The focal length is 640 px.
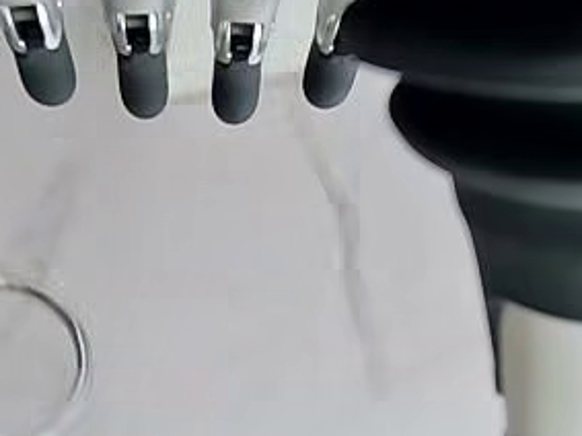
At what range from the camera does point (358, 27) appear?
80 mm

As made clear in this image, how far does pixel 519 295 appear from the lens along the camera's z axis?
0.138m

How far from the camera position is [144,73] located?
0.561 feet

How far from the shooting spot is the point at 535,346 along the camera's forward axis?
0.490ft

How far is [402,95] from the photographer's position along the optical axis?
0.353 ft

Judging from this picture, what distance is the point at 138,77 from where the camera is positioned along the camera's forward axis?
0.172 m
